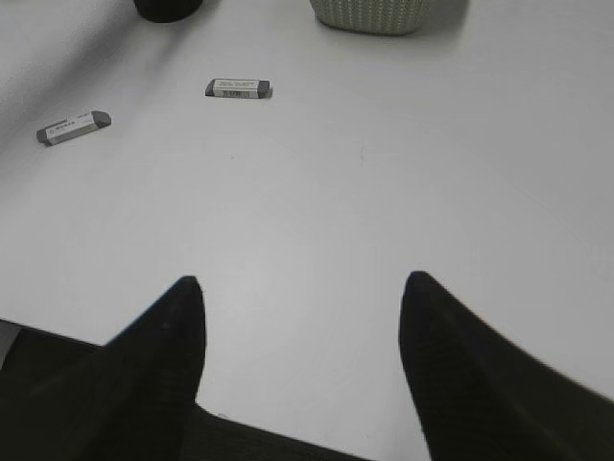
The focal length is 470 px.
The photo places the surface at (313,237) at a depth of 37.8 cm.
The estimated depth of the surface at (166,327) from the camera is 9.2 cm.
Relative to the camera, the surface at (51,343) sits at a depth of 35.5 cm.
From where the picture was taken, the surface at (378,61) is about 47.5 cm away.
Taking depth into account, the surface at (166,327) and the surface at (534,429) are 6.5 cm apart.
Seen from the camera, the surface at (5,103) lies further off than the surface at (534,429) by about 41.6 cm.
